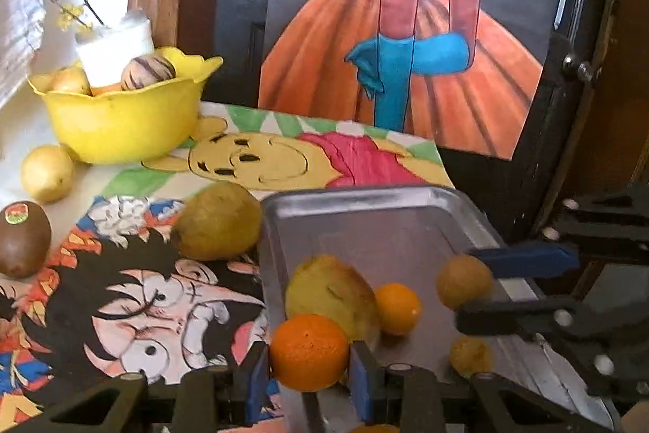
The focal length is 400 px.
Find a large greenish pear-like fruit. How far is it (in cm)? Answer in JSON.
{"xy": [219, 221], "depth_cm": 26.2}
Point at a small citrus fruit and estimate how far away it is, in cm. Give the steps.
Pixel: (309, 352)
Opposite edges: (310, 313), (310, 392)
Apparent size = 392 - 313 = 79 px
Physical size ~ 3.2 cm
Depth = focal length * physical size / apparent size = 400 * 3.2 / 79 = 16.2 cm
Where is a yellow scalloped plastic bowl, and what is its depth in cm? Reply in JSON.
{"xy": [123, 119], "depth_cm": 32.9}
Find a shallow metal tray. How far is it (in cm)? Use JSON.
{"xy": [459, 210], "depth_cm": 35.4}
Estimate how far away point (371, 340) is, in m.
0.210
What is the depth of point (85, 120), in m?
0.319
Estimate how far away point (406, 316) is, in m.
0.236
